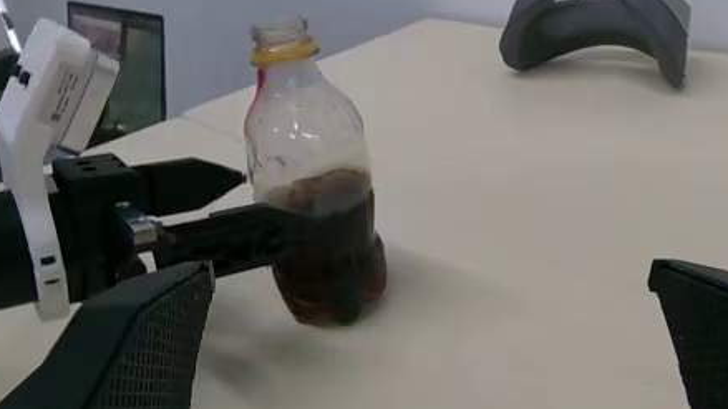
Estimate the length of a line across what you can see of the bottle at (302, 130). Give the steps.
Physical size ≈ 14.7 cm
Endpoints: (283, 21), (336, 323)
Size in the image = √((336 − 283)² + (323 − 21)²) = 307 px
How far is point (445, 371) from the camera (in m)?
0.301
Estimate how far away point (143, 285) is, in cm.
8.6
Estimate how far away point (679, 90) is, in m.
0.534
